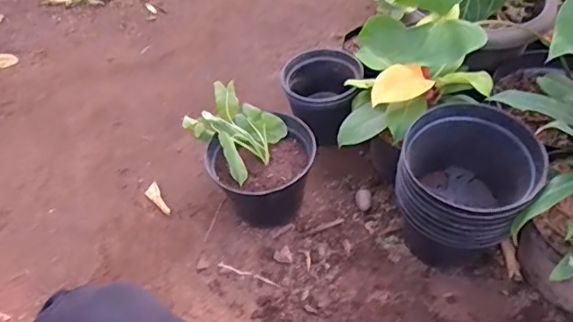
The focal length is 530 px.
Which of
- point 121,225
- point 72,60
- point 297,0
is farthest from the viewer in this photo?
point 297,0

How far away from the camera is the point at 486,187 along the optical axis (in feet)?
2.674

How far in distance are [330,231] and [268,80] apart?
37.1 cm

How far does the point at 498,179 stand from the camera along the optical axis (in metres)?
0.811

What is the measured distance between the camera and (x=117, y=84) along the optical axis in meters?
1.102

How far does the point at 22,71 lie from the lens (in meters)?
1.085

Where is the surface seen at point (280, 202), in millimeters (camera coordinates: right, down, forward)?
(-11, 68, 888)

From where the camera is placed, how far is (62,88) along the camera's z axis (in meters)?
1.074

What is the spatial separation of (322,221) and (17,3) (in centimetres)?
90.8

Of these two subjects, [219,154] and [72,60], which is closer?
[219,154]

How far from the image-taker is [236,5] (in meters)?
1.226

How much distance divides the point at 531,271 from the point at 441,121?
10.22 inches

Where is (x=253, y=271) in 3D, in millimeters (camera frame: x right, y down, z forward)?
(-52, 171, 828)

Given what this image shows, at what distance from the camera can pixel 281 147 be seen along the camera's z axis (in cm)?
85.2

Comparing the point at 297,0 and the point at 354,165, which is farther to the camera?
the point at 297,0

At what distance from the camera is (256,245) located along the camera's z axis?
0.852m

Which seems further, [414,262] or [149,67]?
[149,67]

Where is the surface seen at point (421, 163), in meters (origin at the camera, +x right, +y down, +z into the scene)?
(0.197, 0.003, 0.796)

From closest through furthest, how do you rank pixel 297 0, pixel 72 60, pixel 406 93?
pixel 406 93
pixel 72 60
pixel 297 0

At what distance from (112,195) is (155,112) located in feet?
0.738

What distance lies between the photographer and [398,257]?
846 millimetres

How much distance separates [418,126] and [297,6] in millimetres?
585

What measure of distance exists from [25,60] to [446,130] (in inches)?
34.22
